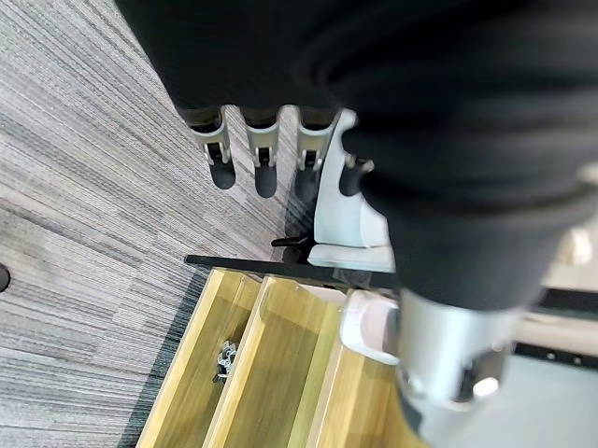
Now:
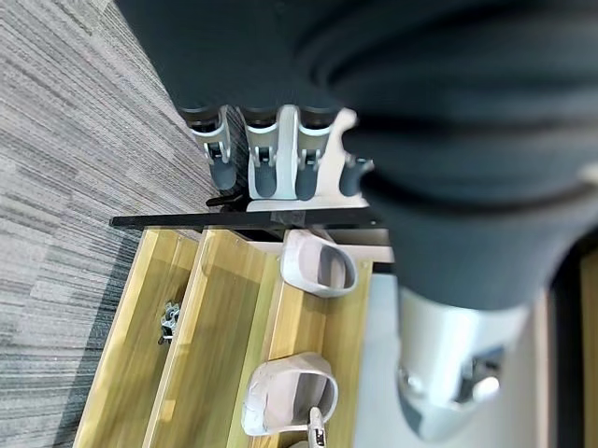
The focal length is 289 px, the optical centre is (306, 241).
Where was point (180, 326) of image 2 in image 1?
[236, 366]
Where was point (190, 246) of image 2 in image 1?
[251, 287]
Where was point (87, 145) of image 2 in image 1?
[174, 192]
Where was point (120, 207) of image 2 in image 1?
[194, 246]
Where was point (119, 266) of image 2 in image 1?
[187, 299]
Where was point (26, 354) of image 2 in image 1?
[101, 373]
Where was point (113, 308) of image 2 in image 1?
[177, 339]
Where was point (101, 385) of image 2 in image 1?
[158, 413]
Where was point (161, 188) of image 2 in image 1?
[231, 229]
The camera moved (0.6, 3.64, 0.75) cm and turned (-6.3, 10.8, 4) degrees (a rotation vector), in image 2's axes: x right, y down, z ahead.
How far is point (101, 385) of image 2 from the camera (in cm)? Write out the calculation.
Same point in image 1: (158, 413)
Lens distortion: small
With the camera's turn undone = (158, 413) rotated by (6.3, -10.8, -4) degrees = (106, 402)
Parallax in y = 402 - 385 = 17 px
Pixels from centre = 402 - 241 = 161 px
Depth = (focal length · move down - pixels from centre · move ahead) / parallax = (289 · 3.64 - 161 · 0.75) / 17 = (1051.96 - 120.75) / 17 = 931.21 / 17 = 54.8 cm
